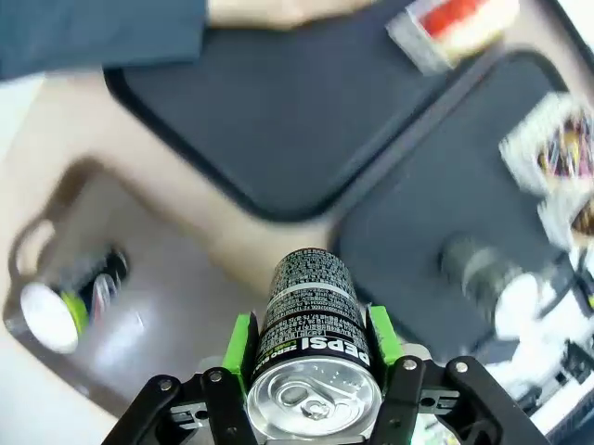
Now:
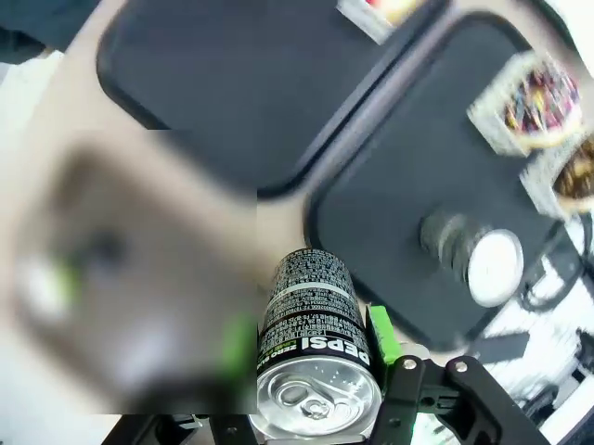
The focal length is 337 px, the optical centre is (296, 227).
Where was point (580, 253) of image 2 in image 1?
[575, 270]
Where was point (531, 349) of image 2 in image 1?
[519, 354]
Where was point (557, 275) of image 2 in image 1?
[551, 290]
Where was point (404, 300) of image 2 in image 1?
[417, 321]
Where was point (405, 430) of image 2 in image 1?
on the gripper
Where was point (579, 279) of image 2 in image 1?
[570, 291]
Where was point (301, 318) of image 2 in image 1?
on the gripper
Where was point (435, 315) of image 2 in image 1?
[444, 335]
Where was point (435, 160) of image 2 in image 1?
[463, 188]
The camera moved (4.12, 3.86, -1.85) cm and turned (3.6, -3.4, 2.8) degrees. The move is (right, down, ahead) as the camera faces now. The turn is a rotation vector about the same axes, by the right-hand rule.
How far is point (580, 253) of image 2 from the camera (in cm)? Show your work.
Same point in image 1: (575, 270)
Lens distortion: too large to triangulate
Estimated depth ~ 50.0 cm
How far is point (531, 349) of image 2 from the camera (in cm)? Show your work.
Same point in image 1: (519, 354)
Lens distortion: too large to triangulate
Estimated depth ~ 55.5 cm
